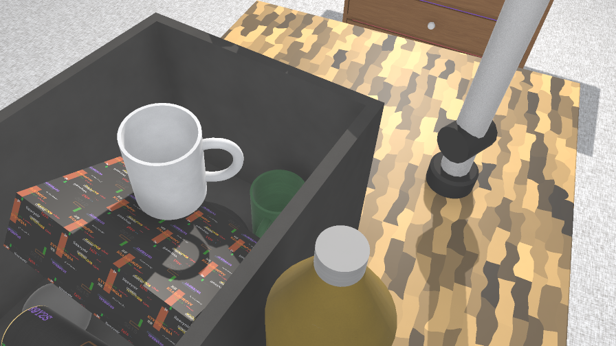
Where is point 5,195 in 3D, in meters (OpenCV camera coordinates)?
(-0.301, 0.023, 0.487)

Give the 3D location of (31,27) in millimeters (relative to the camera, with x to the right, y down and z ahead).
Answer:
(-1221, -646, 2165)

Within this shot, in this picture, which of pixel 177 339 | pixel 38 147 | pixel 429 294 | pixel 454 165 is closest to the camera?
pixel 177 339

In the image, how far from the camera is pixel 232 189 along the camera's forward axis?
688mm

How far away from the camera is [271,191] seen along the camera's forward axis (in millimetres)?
629

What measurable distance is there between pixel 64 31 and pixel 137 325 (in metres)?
2.106

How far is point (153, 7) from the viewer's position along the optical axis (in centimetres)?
231.8

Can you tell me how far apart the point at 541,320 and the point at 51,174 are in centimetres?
58.1

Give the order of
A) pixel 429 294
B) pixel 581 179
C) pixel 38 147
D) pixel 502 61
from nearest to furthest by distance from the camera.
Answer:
1. pixel 38 147
2. pixel 502 61
3. pixel 429 294
4. pixel 581 179

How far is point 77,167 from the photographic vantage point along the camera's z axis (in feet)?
1.825

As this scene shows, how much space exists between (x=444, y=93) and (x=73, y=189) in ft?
2.054

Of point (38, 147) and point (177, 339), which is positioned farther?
point (38, 147)

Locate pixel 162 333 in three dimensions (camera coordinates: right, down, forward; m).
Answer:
(-0.121, 0.133, 0.406)

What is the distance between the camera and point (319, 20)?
99.6cm

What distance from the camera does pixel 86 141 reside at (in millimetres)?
552

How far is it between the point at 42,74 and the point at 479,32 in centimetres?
170.4

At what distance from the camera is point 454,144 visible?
634 millimetres

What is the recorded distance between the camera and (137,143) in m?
0.459

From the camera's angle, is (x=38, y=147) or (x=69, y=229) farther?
(x=38, y=147)

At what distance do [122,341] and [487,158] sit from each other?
0.567m

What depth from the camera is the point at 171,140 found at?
48.1cm

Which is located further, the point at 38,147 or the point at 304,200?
the point at 38,147

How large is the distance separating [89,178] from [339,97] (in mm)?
261
